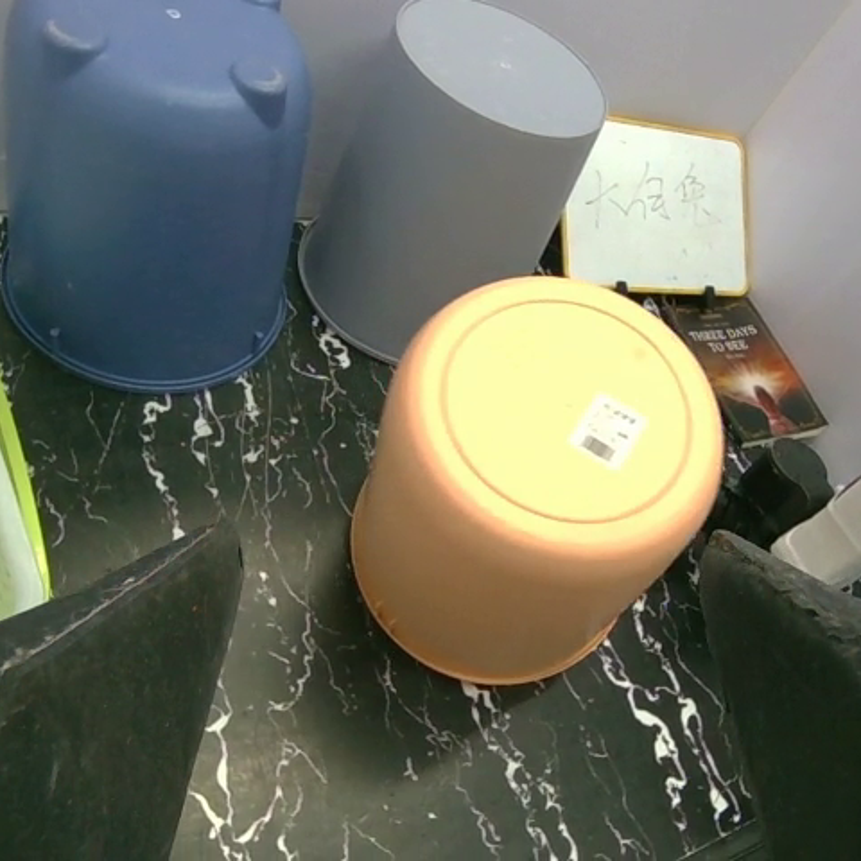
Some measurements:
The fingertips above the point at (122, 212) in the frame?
No

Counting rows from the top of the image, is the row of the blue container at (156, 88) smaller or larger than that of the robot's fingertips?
Smaller

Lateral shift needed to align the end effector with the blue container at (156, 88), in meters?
Left by 0.199 meters

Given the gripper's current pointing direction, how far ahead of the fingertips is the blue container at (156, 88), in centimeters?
About 38.9 centimeters

